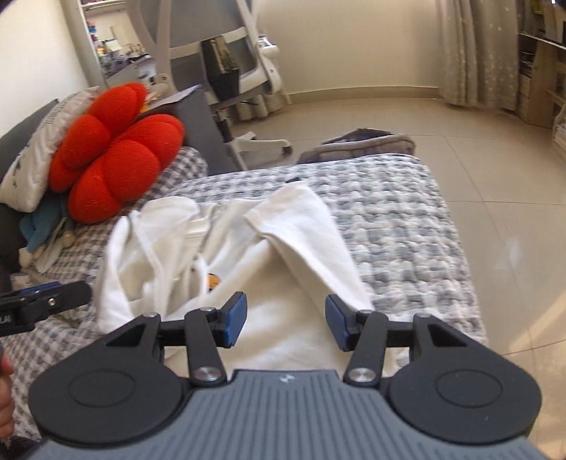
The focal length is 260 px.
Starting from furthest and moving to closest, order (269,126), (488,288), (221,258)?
(269,126), (488,288), (221,258)

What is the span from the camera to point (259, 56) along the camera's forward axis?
894 mm

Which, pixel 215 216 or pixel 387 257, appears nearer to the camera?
pixel 387 257

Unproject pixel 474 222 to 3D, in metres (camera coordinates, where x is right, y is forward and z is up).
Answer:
(0.676, 0.762, 0.045)

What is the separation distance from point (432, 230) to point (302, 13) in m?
2.002

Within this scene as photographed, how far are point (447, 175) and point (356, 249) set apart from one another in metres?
0.972

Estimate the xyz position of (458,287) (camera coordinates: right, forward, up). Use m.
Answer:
(0.185, 0.232, -0.057)

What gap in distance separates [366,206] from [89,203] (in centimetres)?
53.6

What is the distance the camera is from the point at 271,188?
421 millimetres

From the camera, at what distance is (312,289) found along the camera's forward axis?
24.7cm

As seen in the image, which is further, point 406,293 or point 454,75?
point 454,75

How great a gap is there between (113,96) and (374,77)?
6.233 ft

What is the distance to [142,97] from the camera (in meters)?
0.563

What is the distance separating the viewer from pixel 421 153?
44.74 inches

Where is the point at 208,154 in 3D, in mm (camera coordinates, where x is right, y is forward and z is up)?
(-247, 798, 259)

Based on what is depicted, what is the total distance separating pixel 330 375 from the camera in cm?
5.6

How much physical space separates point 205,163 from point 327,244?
1.897 ft

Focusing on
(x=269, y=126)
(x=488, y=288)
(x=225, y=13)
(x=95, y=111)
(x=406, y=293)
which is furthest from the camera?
(x=269, y=126)

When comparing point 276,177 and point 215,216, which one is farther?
point 276,177

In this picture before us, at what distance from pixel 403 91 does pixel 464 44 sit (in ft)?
2.248

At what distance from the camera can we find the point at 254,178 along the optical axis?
457mm

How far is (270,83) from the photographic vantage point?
965mm

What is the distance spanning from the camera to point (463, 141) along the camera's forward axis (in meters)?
1.145
